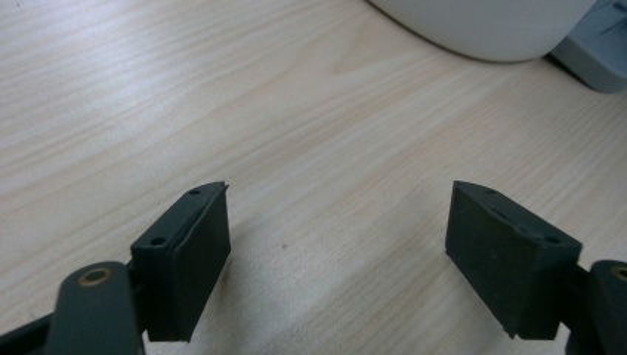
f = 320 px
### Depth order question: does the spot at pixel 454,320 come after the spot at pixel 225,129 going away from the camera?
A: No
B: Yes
A

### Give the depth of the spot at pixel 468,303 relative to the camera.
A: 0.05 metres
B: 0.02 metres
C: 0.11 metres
C

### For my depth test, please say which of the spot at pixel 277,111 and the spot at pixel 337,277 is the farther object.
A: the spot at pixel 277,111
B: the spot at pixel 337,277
A

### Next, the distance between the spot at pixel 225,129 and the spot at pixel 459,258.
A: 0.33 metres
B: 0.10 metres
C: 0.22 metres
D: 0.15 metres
B

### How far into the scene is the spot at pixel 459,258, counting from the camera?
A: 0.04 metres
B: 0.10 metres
B

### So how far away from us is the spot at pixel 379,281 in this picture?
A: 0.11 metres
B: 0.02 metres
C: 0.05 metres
A

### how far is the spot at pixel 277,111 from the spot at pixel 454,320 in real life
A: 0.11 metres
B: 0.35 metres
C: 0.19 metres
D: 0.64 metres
A

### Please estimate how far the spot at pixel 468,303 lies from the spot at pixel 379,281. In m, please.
0.03 metres

